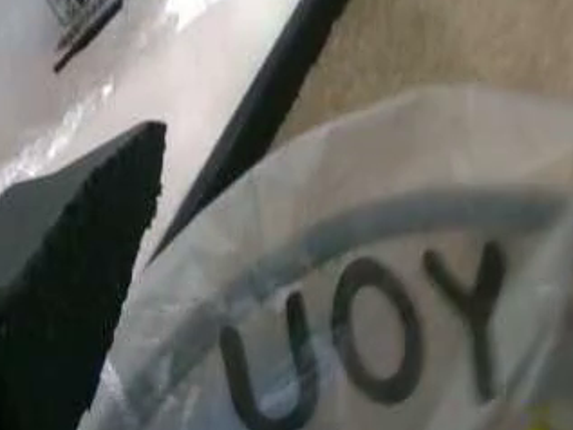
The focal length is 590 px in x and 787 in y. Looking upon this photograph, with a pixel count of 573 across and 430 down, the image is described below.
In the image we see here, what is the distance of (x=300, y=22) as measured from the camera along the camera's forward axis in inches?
19.30

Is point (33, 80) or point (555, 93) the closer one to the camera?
point (33, 80)

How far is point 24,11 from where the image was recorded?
0.801 ft

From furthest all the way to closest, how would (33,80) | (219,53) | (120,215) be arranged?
(219,53), (33,80), (120,215)

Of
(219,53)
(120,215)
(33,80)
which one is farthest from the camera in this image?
(219,53)

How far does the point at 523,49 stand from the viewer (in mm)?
473

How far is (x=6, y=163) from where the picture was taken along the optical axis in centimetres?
27.7

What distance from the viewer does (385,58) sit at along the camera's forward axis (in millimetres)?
508

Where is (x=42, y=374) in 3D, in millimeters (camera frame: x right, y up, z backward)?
(-34, -17, -90)

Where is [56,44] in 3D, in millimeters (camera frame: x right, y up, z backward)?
(-97, 55, -258)

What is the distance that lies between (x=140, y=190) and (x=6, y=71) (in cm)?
16.6

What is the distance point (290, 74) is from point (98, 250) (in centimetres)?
40.9

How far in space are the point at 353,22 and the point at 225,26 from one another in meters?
0.151

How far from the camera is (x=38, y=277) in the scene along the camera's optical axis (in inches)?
3.49

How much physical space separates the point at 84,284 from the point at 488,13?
0.471m

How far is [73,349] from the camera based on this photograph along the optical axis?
97 millimetres

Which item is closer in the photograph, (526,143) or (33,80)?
(33,80)

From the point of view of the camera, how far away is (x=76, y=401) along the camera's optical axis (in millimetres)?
99

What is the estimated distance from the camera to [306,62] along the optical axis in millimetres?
511

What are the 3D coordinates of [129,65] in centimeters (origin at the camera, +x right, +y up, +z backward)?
(-7.4, 5.3, -28.5)

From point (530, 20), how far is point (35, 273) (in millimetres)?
482

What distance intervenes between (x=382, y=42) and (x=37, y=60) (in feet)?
1.078

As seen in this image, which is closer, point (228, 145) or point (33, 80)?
point (33, 80)
